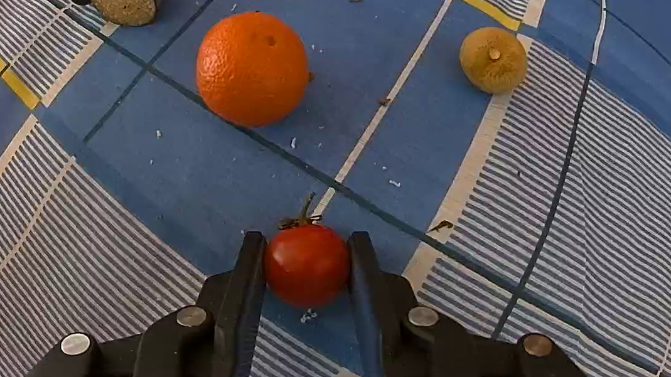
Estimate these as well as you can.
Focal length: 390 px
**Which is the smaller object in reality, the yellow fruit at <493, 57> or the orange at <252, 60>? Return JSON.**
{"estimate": "yellow fruit"}

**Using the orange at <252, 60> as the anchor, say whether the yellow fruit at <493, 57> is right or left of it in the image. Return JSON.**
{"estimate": "right"}

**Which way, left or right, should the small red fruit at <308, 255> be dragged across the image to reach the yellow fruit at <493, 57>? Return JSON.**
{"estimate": "right"}

